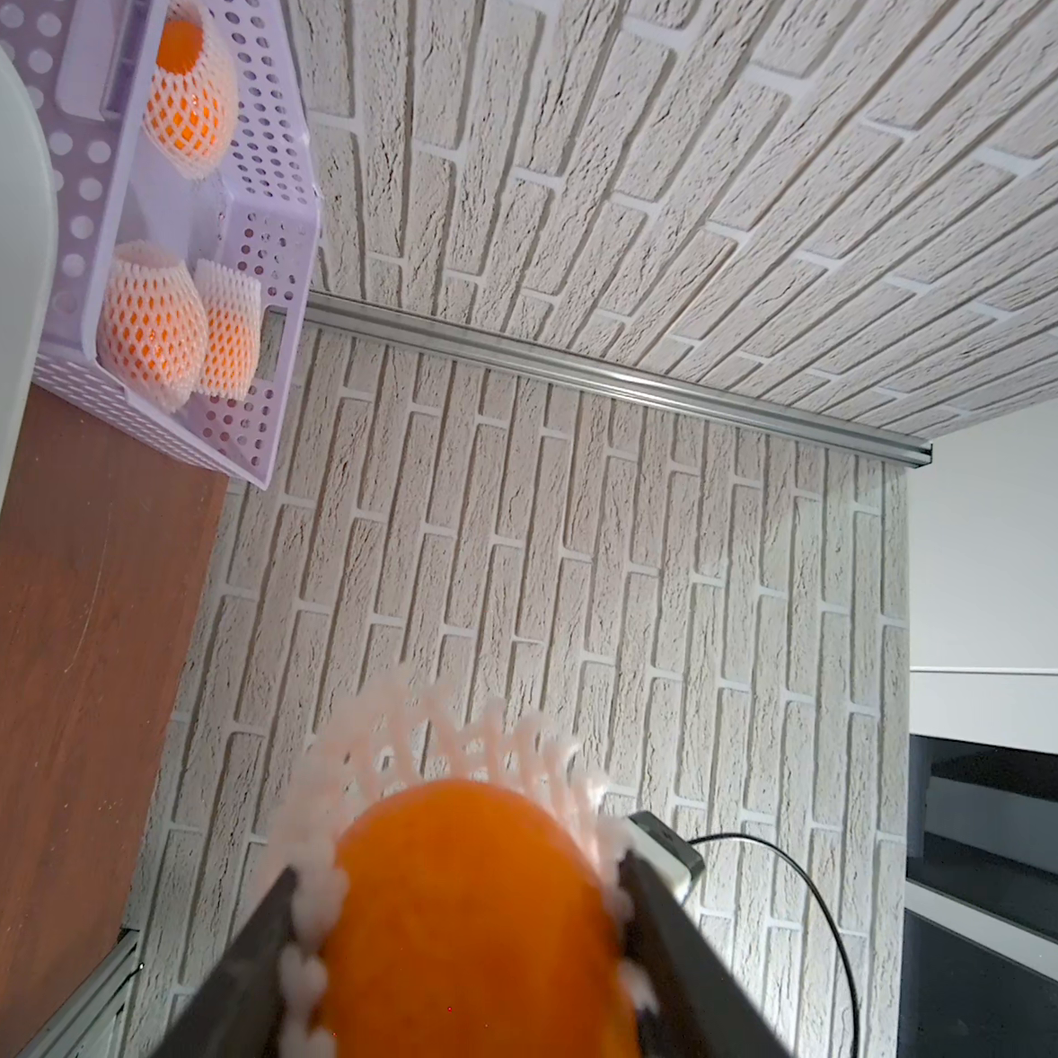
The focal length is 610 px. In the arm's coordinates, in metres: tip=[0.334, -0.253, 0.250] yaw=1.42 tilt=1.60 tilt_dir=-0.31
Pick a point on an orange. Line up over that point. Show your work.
Orange: at (469, 951)
Going straight down, the gripper lands at: (300, 862)
Error right in the picture ≈ 0.014 m
Error up in the picture ≈ 0.014 m, after correcting for the viewing angle (in raw pixels, the point is below the landing spot)
Picture right, in the arm's axes = (cos(yaw), sin(yaw)) = (cos(1.42), sin(1.42)) = (0.150, 0.989)
Picture up, in the arm's axes = (-sin(yaw), cos(yaw)) = (-0.989, 0.150)
Move = error right · picture right + error up · picture up = 0.014 · (0.150, 0.989) + 0.014 · (-0.989, 0.150) = (-0.012, 0.016) m
Target = tip + move = (0.334, -0.253) + (-0.012, 0.016) = (0.322, -0.237) m
Length of the move = √((-0.012)² + 0.016²) = 0.02000 m
Already lined up (within 0.02 m)? 0.02000 ≥ 0.02, so no
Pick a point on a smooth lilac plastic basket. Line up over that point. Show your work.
Smooth lilac plastic basket: at (80, 34)
Going straight down, the gripper lands at: (300, 862)
Error right in the picture ≈ 0.073 m, after correcting for the viewing angle (in raw pixels, the point is left of the landing spot)
Error up in the picture ≈ -0.262 m, after correcting for the viewing angle (in raw pixels, the point is above the landing spot)
Picture right, in the arm's axes = (cos(yaw), sin(yaw)) = (cos(1.42), sin(1.42)) = (0.150, 0.989)
Picture up, in the arm's axes = (-sin(yaw), cos(yaw)) = (-0.989, 0.150)
Move = error right · picture right + error up · picture up = 0.073 · (0.150, 0.989) + (-0.262) · (-0.989, 0.150) = (0.270, 0.033) m
Target = tip + move = (0.334, -0.253) + (0.270, 0.033) = (0.604, -0.220) m
Length of the move = √(0.270² + 0.033²) = 0.272 m
Already lined up (within 0.02 m)? 0.272 ≥ 0.02, so no
